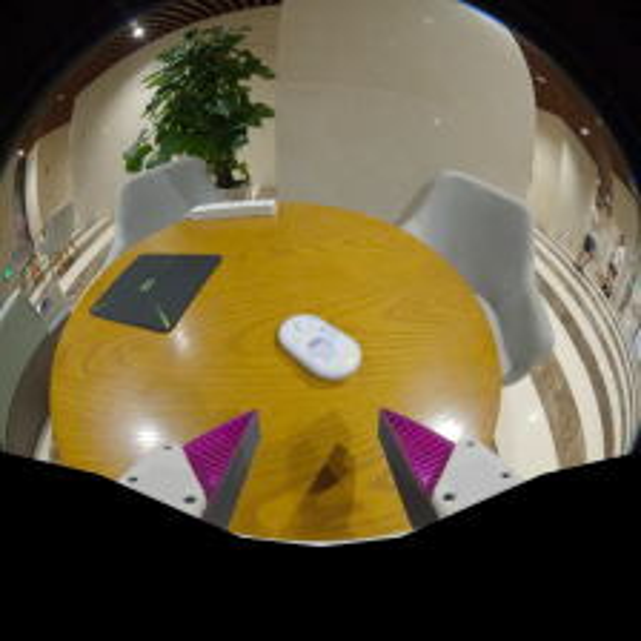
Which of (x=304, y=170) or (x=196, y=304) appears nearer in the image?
(x=196, y=304)

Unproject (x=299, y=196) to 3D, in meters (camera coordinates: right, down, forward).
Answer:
(-0.097, -0.546, 1.010)

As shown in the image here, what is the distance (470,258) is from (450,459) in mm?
1089

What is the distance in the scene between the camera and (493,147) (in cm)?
78.6

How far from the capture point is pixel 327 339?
0.28 m

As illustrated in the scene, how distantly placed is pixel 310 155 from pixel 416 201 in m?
0.54

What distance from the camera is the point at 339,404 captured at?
0.25 m

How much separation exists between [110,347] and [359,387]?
367 mm

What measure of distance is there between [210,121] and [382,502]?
75.18 inches

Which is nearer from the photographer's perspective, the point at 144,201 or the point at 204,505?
the point at 204,505

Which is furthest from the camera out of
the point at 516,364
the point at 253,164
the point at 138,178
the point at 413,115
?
the point at 253,164

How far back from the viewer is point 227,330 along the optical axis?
315 millimetres

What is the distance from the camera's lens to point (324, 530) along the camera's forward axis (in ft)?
0.52

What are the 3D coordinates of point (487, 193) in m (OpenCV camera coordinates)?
(0.713, -0.541, 0.783)

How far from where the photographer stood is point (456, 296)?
15.12 inches

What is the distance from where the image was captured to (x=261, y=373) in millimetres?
272

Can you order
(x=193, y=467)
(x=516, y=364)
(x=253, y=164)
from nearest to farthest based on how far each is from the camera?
1. (x=193, y=467)
2. (x=516, y=364)
3. (x=253, y=164)

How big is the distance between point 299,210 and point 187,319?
42.3cm

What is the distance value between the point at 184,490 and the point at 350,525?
0.556 ft

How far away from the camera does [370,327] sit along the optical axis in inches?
12.85

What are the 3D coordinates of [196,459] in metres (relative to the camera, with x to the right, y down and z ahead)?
(-0.057, 0.064, 0.091)

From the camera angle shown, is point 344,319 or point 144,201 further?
point 144,201

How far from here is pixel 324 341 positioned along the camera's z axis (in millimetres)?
276
